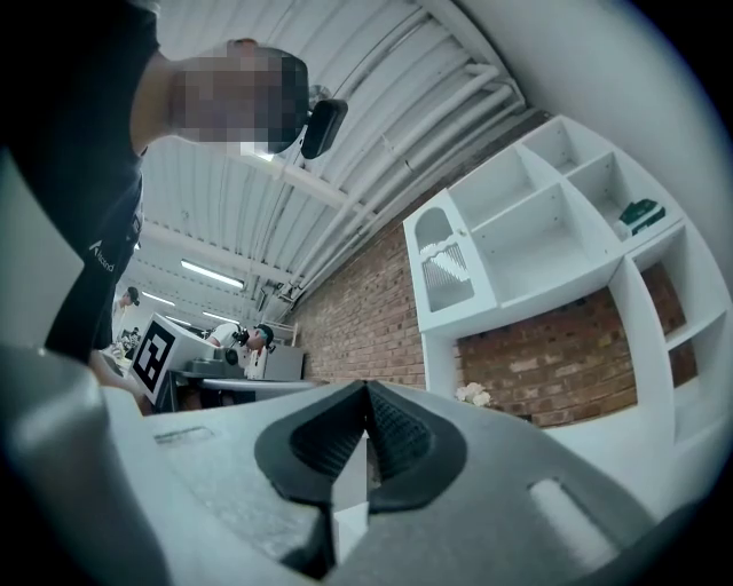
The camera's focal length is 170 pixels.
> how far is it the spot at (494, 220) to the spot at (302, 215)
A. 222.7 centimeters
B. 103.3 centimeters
A
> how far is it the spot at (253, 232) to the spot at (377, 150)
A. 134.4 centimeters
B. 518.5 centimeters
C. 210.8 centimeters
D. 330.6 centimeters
C
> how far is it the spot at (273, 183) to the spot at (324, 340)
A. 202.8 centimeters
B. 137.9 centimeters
A
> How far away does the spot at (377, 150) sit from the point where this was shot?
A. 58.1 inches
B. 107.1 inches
A
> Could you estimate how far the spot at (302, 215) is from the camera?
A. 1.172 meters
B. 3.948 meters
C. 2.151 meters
C
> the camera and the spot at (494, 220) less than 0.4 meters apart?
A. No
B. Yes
A
